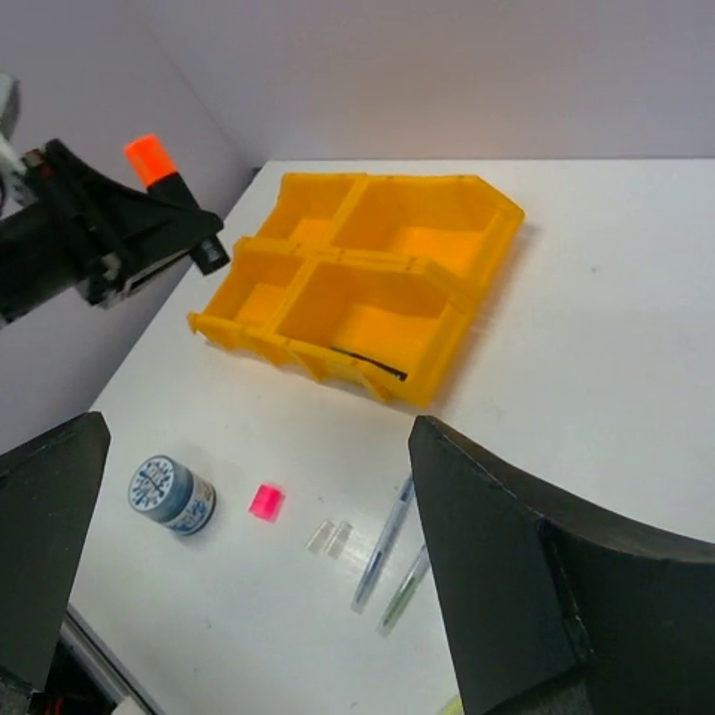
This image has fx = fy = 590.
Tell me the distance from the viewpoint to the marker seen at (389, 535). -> Around 509 millimeters
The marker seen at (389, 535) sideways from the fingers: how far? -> Right by 102 millimeters
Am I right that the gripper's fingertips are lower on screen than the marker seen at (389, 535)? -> No
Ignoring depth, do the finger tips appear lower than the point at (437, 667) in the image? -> No
